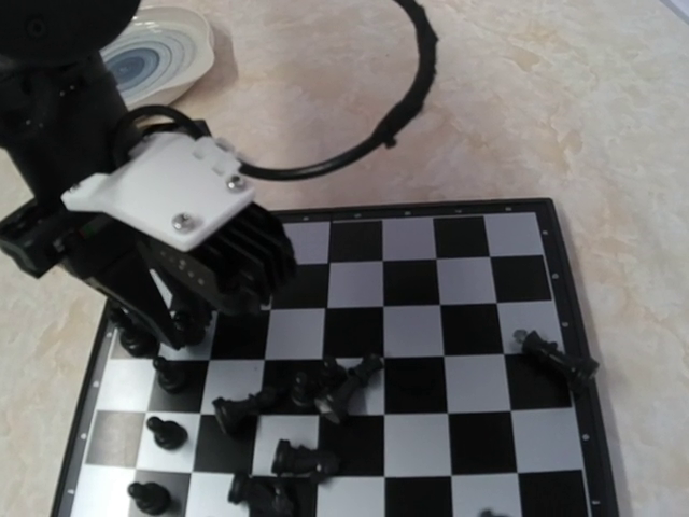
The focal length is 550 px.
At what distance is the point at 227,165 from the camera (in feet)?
0.651

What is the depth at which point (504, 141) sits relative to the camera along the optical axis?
0.395 meters

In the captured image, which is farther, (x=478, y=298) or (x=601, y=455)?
(x=478, y=298)

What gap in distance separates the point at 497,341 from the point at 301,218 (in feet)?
0.478

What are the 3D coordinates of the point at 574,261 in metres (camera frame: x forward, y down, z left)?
(0.327, 0.002, -0.147)

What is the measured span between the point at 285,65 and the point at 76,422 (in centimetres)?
35.1

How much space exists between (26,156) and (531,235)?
0.895 feet

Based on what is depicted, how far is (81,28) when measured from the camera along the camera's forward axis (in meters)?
0.141

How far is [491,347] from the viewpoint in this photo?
28.3 cm

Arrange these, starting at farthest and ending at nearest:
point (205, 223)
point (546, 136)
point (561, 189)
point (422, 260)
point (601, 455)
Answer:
point (546, 136) > point (561, 189) > point (422, 260) > point (601, 455) > point (205, 223)

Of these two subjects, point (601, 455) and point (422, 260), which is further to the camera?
point (422, 260)

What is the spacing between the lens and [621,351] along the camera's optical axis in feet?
0.945

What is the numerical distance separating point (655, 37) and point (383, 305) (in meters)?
0.395

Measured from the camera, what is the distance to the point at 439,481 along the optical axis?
0.246 meters

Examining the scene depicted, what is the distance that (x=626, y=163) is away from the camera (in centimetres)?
37.0

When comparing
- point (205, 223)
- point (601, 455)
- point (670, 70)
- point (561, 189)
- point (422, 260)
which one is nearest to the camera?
point (205, 223)

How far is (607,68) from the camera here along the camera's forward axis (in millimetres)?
437

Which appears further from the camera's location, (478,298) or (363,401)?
(478,298)

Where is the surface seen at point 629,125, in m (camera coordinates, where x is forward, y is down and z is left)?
(0.392, -0.104, -0.226)

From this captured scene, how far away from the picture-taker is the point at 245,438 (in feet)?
0.882

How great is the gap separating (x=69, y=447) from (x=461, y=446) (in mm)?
209

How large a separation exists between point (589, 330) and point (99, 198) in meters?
0.263

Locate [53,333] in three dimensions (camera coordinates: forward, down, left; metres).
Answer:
(0.341, 0.050, 0.191)
